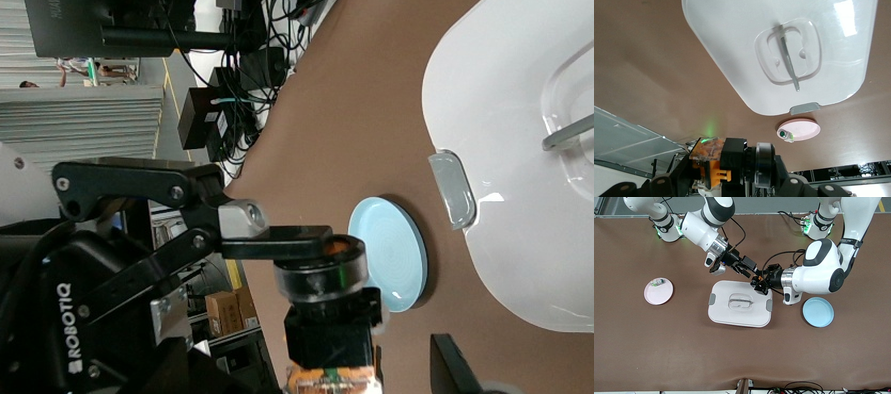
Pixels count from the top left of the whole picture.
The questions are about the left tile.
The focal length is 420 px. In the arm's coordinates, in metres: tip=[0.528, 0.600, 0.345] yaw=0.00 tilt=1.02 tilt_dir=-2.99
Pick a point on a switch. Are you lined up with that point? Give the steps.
Switch: at (331, 347)
Going straight down, the gripper lands at: (350, 328)
Gap right in the picture ≈ -0.004 m
Gap up in the picture ≈ -0.009 m
Picture right, in the arm's axes = (cos(yaw), sin(yaw)) = (cos(0.00), sin(0.00)) = (1.000, 0.000)
Picture up, in the arm's axes = (-sin(yaw), cos(yaw)) = (0.000, 1.000)
Move = gap right · picture right + gap up · picture up = -0.004 · (1.000, 0.000) + (-0.009) · (0.000, 1.000) = (-0.004, -0.009) m
Goal = tip + move = (0.528, 0.600) + (-0.004, -0.009) = (0.524, 0.591) m
Distance to move = √((-0.004)² + (-0.009)²) = 0.010 m
Lined up (within 0.02 m)? 0.010 < 0.02, so yes
